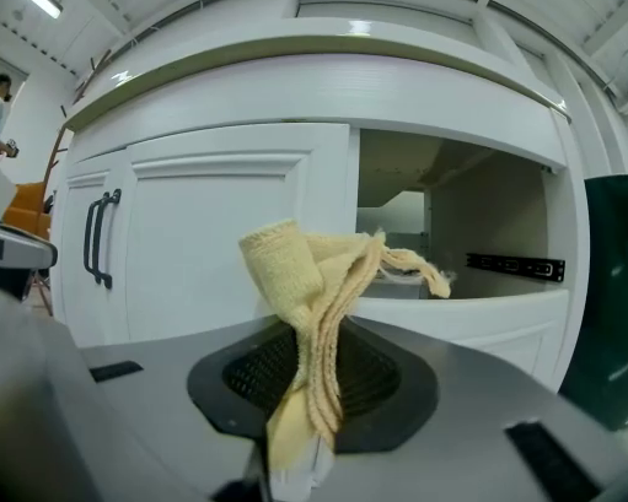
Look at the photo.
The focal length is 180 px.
Please verify whether the lens is less than 60 cm from the point at (x=492, y=227). (yes/no) yes
How far from the camera would you say the point at (x=430, y=249) is? I need it in cm. approximately 52.8 cm
Depth reading at the point at (x=213, y=324)? I need it in cm. approximately 15.9 cm
which is nearer, the point at (x=452, y=292) or the point at (x=397, y=166) the point at (x=397, y=166)
Is the camera more than 80 cm away from the point at (x=445, y=188)? (yes/no) no
Between the point at (x=213, y=324) and the point at (x=430, y=249), what's the distance? I need it in cm. approximately 59.4 cm
Camera-to-point at (x=232, y=357) range? I need it in cm. approximately 6.0 cm
